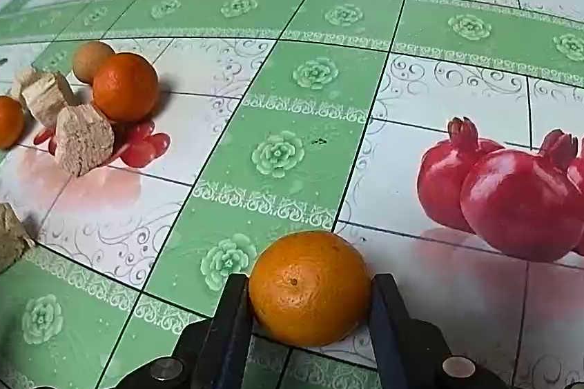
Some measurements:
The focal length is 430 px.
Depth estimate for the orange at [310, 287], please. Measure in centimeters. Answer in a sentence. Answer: From where the picture was taken, the orange at [310, 287] is about 10.3 cm away.
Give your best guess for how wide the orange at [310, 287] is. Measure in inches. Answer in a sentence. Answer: The true width of the orange at [310, 287] is 1.3 in.
